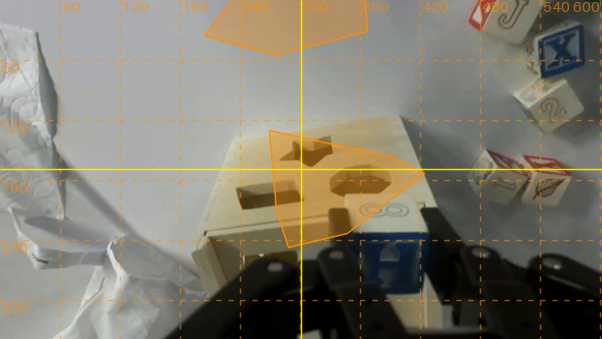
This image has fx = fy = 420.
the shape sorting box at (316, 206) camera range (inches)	10
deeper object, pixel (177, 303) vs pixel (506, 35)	pixel (177, 303)
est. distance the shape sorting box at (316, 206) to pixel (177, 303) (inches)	10
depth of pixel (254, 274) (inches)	5
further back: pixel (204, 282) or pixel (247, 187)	pixel (247, 187)
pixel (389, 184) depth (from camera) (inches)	11
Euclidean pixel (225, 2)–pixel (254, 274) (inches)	9
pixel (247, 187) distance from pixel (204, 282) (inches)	3
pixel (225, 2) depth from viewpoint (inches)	12
